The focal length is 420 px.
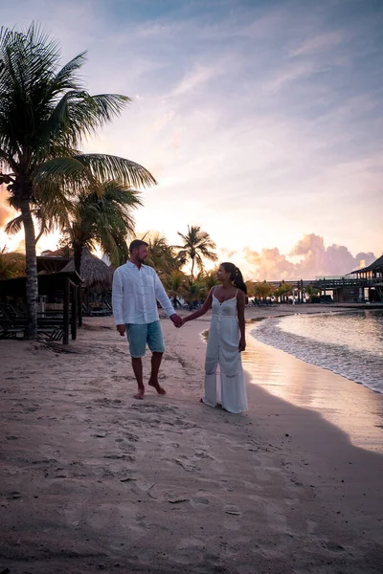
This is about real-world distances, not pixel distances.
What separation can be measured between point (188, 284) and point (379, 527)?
1545 inches

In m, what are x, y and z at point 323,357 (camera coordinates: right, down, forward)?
(3.48, 1.86, 11.02)

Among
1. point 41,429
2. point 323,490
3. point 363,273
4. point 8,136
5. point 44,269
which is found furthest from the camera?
point 363,273

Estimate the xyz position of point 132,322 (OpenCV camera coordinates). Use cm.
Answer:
(-65, 40, 461)

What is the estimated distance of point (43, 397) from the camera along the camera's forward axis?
169 inches

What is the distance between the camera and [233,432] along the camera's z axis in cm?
376

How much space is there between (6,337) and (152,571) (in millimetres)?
9222

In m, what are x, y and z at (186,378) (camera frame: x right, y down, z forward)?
(-0.08, 1.42, 6.48)

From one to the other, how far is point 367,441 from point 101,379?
3.36 m

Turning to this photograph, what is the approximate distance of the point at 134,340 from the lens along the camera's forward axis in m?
4.62

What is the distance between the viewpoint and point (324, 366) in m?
9.16

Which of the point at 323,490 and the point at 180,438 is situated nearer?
the point at 323,490

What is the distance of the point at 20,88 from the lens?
972 centimetres

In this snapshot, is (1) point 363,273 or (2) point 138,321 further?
(1) point 363,273

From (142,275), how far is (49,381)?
1866 mm

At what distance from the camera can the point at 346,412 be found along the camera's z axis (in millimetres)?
4938

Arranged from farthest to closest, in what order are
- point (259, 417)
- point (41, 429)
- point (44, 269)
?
point (44, 269) → point (259, 417) → point (41, 429)

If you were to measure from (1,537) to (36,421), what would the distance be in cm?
165

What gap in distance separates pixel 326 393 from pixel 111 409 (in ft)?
11.4

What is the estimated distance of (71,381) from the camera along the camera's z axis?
5328 millimetres

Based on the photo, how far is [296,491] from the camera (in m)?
2.65

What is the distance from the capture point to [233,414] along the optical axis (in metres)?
4.44

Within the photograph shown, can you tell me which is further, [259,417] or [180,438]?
[259,417]
